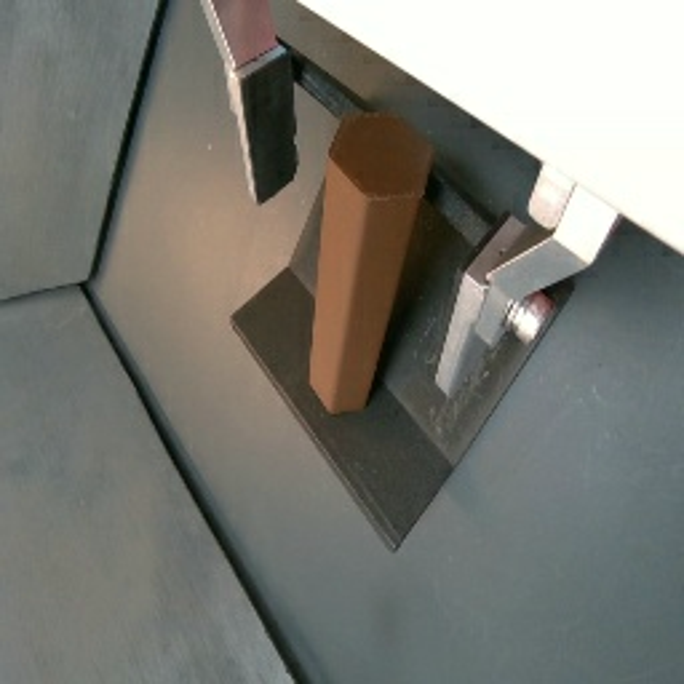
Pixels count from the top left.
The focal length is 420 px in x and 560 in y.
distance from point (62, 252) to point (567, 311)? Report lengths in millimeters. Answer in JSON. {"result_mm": 369}
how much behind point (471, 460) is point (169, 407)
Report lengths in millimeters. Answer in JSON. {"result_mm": 122}
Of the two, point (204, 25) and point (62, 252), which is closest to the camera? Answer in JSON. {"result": "point (204, 25)"}
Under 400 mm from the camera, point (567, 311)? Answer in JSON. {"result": true}
